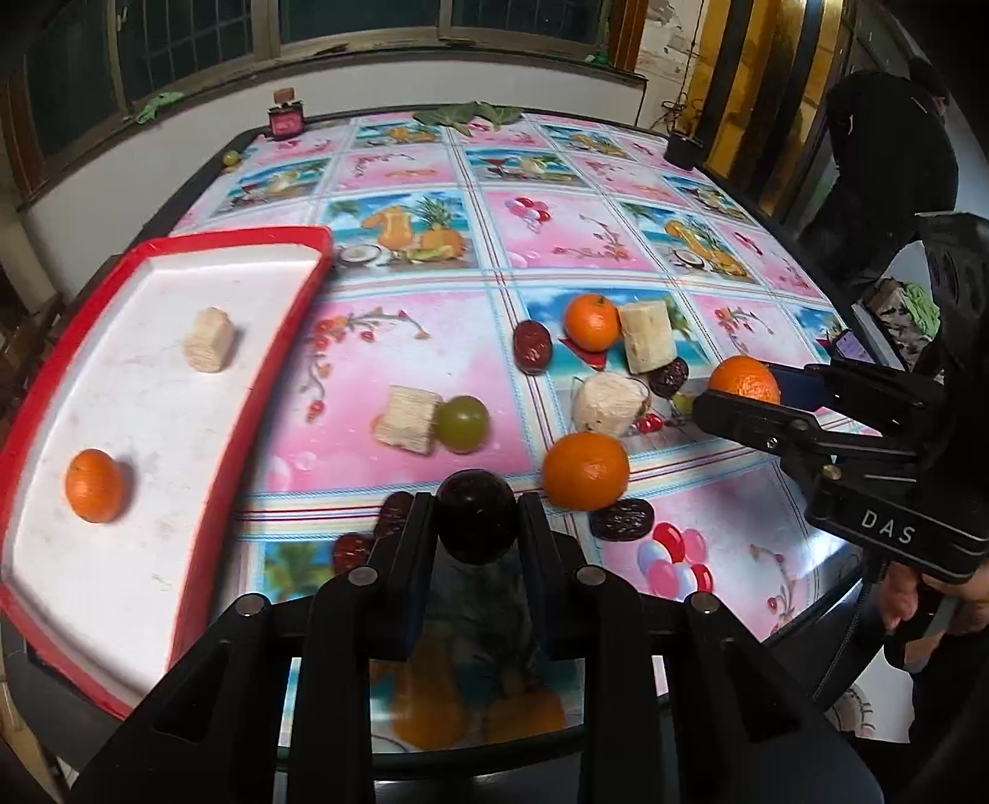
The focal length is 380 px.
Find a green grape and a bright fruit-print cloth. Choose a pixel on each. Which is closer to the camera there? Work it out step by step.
Green grape: pixel (462, 421), depth ≈ 15.8 cm
Bright fruit-print cloth: pixel (557, 228), depth ≈ 29.5 cm
Compare the depths: 15.8 < 29.5
Closer to the camera: green grape
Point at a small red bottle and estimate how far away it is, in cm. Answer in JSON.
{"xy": [286, 117], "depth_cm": 41.4}
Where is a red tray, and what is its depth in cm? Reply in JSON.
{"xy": [272, 237], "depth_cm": 22.8}
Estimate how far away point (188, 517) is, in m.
0.135
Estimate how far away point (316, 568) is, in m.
0.138
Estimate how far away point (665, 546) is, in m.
0.152
